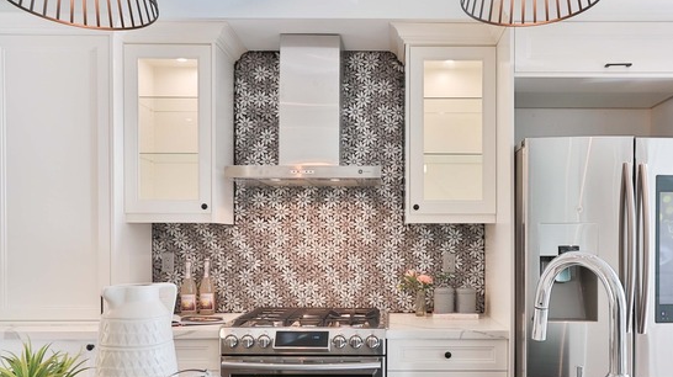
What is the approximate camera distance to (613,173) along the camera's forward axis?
2.50m

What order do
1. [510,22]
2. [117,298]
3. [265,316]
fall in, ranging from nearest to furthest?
[117,298] < [510,22] < [265,316]

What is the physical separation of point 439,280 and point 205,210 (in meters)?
1.33

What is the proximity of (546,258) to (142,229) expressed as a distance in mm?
2054

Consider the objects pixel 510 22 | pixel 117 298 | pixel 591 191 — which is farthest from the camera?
pixel 591 191

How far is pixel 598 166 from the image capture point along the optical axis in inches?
98.5

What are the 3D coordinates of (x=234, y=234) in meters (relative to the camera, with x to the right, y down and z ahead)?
(-0.57, 0.26, 3.40)

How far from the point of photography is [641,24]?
2698mm

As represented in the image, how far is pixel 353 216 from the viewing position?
338cm

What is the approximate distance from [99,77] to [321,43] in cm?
110

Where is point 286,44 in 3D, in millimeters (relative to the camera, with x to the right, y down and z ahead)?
(-255, -739, 3125)

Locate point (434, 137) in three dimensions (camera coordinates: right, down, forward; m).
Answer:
(0.49, -0.25, 2.99)

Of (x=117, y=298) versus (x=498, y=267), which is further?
(x=498, y=267)

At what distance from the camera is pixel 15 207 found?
9.59 feet

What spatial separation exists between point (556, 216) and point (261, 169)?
1376mm

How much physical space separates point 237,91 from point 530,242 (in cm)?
182

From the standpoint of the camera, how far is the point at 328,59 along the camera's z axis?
312 cm

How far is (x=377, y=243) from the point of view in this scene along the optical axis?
337cm

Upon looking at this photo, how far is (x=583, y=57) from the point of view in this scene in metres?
2.71

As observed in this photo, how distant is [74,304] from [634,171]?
8.58 feet

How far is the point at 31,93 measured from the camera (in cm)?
293

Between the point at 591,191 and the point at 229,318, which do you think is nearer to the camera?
the point at 591,191

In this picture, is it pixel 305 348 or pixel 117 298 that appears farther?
pixel 305 348
